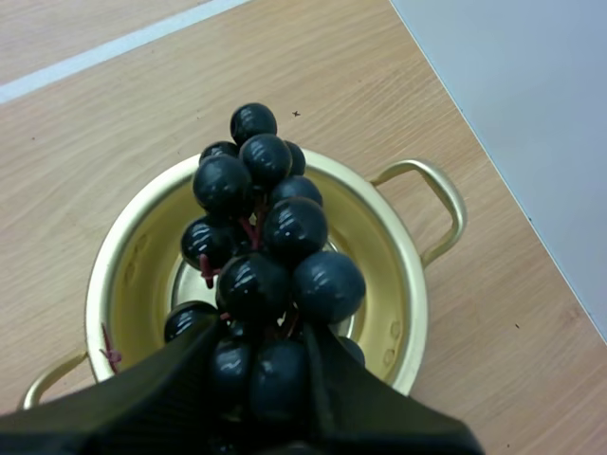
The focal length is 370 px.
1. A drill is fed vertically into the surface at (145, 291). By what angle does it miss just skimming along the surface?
17°
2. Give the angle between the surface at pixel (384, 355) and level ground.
34°
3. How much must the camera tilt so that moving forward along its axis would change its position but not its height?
79°
